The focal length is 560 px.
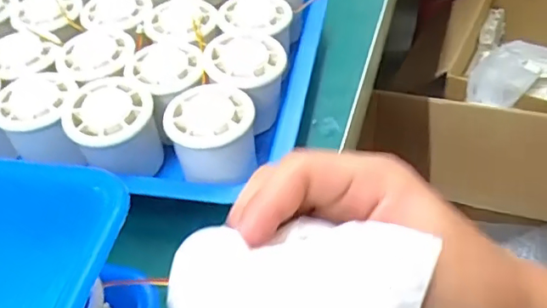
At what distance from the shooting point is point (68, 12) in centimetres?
45.4

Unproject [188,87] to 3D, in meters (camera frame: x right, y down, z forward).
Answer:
(-0.057, -0.045, 0.384)

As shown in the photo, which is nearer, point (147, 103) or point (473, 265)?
point (473, 265)

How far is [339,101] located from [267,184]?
245 mm

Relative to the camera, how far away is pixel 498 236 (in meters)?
1.01

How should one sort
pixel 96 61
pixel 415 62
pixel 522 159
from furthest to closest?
1. pixel 415 62
2. pixel 522 159
3. pixel 96 61

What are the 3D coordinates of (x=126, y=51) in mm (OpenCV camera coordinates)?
(-107, -75, 412)

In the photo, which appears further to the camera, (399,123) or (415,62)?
(415,62)

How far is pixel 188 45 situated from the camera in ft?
1.34

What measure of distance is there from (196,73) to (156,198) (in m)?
0.09

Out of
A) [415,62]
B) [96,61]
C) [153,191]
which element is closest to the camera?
[153,191]

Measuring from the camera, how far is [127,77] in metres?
0.39

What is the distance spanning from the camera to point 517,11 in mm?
1118

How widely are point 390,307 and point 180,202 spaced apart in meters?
0.18

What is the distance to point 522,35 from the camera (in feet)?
3.84

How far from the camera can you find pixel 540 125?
84.9 cm

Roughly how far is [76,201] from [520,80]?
77.7 cm

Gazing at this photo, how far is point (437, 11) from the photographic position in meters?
1.26

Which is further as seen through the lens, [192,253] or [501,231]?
[501,231]

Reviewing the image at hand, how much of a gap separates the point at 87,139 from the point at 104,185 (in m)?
0.08

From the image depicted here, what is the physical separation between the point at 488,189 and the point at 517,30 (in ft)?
1.43

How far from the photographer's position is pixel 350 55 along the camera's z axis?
19.93 inches

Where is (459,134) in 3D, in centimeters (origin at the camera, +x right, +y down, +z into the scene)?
(29.2, -3.0, 88.3)
